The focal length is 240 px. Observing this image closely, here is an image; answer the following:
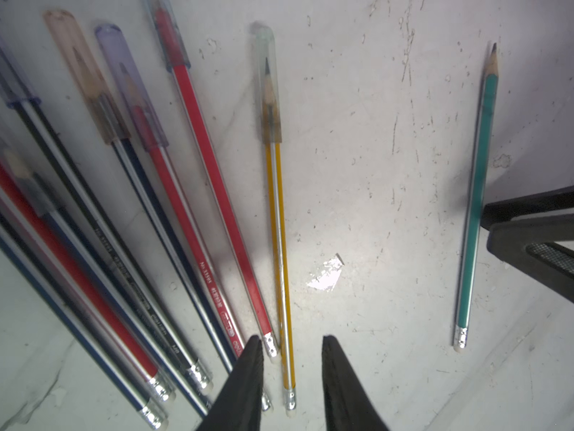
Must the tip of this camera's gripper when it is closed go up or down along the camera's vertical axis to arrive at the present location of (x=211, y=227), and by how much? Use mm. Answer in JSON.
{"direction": "up", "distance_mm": 44}

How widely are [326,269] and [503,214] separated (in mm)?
119

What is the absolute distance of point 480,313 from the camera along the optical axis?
173 mm

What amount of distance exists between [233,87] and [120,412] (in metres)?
0.172

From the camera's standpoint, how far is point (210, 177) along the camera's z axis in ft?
0.390

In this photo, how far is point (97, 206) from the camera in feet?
0.365

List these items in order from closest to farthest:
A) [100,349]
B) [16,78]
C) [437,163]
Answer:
1. [16,78]
2. [100,349]
3. [437,163]

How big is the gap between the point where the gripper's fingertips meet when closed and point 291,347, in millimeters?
57

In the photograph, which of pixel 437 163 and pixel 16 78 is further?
pixel 437 163

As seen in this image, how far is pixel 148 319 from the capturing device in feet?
0.415

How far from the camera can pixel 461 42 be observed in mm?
134

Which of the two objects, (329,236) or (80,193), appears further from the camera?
(329,236)

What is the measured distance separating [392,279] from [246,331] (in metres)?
0.095

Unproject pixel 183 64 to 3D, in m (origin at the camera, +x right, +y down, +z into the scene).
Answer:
(-0.045, -0.062, 0.108)

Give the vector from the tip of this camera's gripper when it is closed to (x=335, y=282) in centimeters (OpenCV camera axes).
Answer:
(2.6, -1.1, 5.1)

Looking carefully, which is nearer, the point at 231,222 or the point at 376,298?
the point at 231,222

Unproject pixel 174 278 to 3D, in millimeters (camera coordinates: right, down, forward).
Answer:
(-58, 31, 129)

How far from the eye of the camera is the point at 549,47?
146 millimetres

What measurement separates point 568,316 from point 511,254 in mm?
148

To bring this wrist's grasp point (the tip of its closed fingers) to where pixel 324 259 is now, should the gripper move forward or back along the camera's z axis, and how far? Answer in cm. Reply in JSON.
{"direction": "forward", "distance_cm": 4.7}

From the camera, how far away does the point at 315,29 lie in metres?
0.119

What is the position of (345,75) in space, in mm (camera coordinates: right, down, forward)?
(31, -69, 126)

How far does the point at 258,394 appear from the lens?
67mm

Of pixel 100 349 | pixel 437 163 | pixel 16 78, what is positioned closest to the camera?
pixel 16 78

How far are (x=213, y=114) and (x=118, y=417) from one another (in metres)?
0.160

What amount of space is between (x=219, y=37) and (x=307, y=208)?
88 mm

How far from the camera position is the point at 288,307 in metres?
0.141
